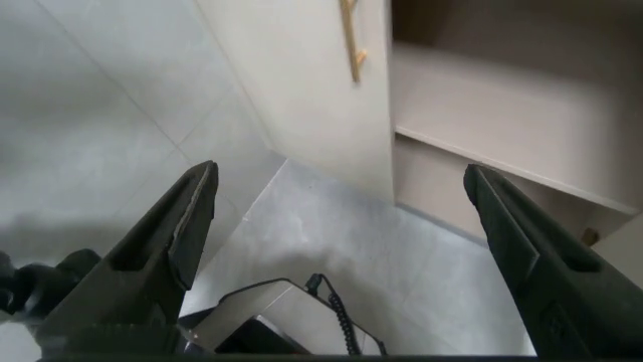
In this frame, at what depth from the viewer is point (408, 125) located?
64.8cm

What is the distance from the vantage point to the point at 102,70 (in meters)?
0.568

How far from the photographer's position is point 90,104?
22.63 inches

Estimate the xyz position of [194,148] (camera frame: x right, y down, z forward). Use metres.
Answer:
(-0.303, -0.078, 0.792)

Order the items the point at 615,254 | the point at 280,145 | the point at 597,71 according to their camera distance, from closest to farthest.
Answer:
the point at 615,254
the point at 597,71
the point at 280,145

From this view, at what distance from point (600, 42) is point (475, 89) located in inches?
10.67

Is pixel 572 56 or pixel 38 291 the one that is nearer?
pixel 38 291

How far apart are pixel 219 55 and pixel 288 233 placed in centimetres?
54.6

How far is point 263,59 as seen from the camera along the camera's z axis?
1.935ft

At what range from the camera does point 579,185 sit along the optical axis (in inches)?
20.25

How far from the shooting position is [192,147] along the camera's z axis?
78.5 cm

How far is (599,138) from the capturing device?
21.77 inches

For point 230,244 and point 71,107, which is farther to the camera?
point 230,244

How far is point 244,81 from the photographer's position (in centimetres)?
69.9

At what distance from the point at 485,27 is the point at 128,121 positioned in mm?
789

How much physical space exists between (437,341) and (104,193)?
2.676 feet

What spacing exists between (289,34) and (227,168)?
50.1 centimetres

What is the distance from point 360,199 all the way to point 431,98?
424 mm

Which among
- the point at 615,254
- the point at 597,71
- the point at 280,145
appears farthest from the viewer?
the point at 280,145

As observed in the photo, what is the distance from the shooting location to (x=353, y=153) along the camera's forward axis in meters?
0.681

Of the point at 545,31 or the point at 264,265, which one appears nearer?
the point at 545,31

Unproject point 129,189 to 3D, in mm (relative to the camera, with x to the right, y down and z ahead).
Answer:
(-411, 19, 704)

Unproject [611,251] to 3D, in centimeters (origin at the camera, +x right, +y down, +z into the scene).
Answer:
(42.1, 10.3, 47.6)
